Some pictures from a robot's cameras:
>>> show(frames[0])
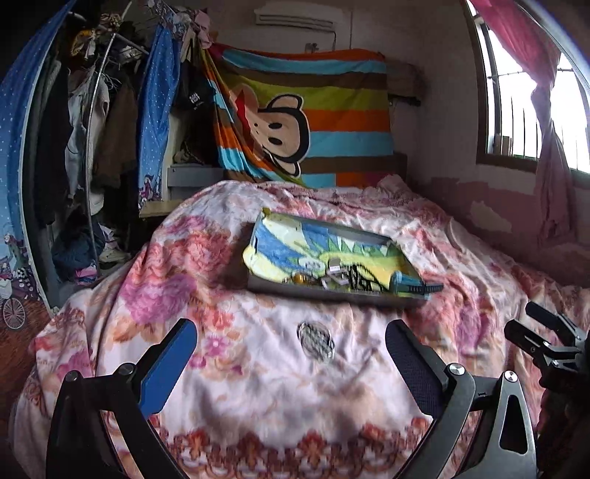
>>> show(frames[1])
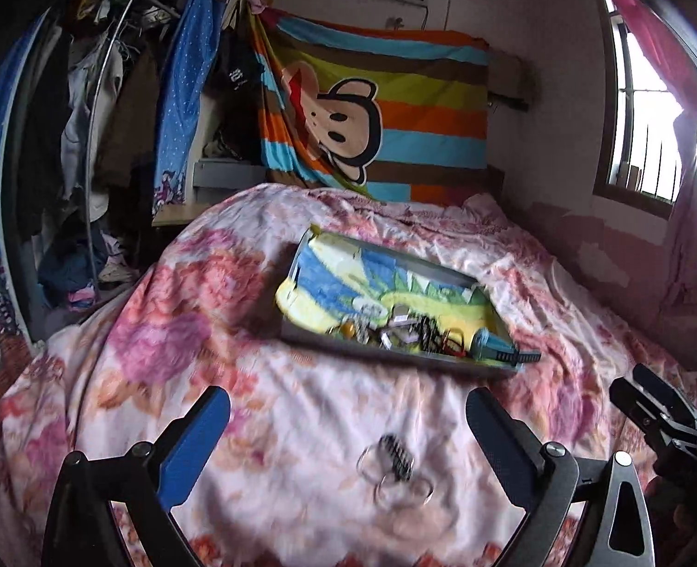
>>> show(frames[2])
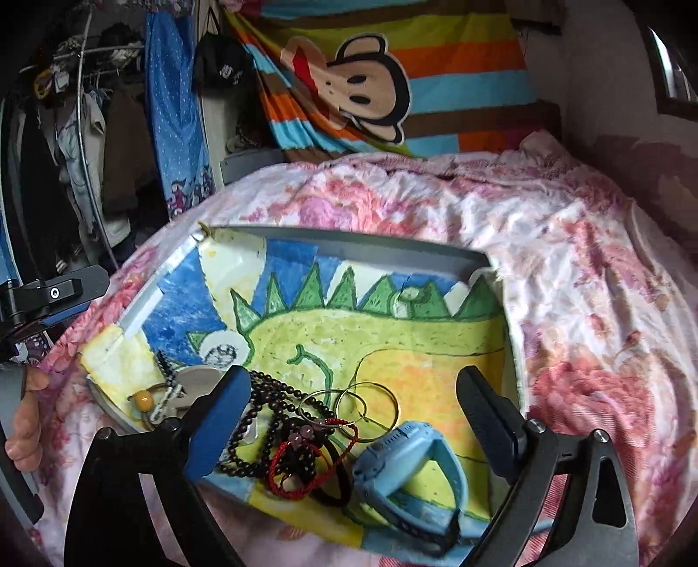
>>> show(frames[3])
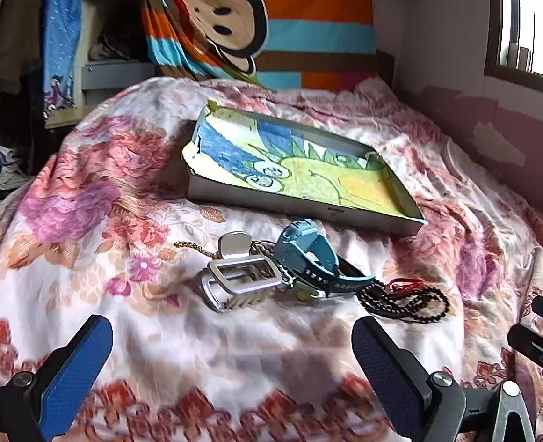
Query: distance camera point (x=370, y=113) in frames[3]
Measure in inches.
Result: About 56.1 in.
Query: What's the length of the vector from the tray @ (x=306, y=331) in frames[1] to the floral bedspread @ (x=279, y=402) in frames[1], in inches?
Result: 3.4 in
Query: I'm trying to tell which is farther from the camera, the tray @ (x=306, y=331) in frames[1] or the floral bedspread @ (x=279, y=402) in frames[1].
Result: That's the tray.
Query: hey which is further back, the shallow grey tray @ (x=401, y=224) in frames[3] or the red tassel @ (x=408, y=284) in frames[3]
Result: The shallow grey tray, it's more distant.
